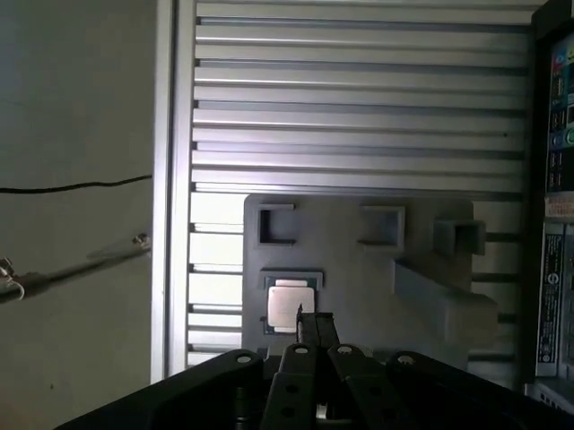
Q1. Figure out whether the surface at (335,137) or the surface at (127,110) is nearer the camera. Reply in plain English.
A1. The surface at (127,110) and the surface at (335,137) differ in depth, and the closer of them is the surface at (335,137).

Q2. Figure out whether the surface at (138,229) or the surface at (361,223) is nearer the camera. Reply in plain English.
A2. The surface at (361,223) and the surface at (138,229) differ in depth, and the closer of them is the surface at (361,223).

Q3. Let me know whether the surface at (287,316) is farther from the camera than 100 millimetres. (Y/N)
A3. Y

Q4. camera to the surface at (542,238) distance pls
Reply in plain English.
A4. The distance between the camera and the surface at (542,238) comes out to 318 millimetres.

